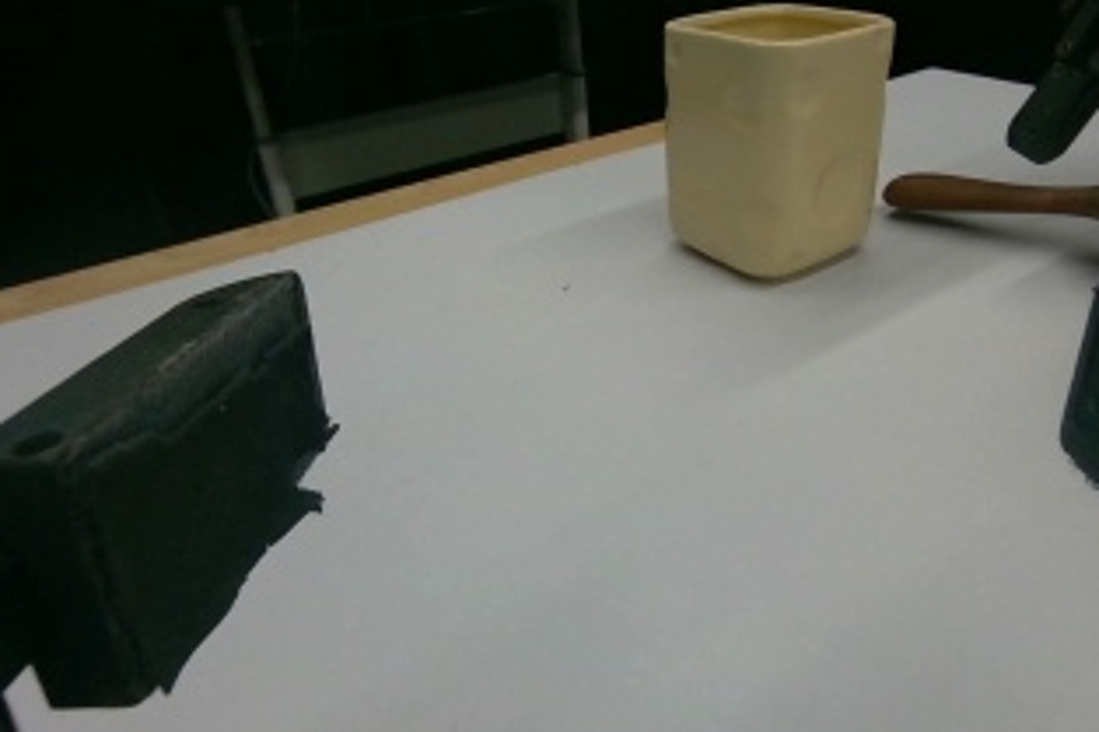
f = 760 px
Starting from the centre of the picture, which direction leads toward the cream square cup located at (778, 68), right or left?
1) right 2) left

1

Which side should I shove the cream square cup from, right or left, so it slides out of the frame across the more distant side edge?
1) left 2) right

2

